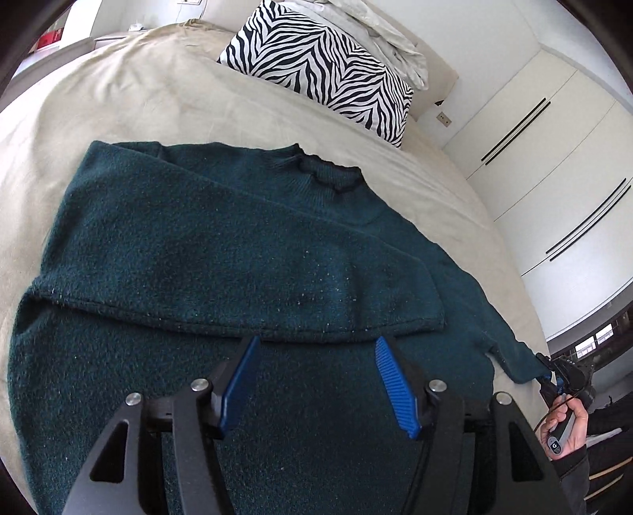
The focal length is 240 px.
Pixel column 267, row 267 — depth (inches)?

~6.8 in.

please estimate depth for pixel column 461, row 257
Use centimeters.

~42.3 cm.

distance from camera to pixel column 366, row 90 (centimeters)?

~53.7 cm.

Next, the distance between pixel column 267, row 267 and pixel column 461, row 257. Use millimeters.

~410 mm.

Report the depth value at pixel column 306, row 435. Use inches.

~4.9 in.

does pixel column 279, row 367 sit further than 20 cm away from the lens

No.

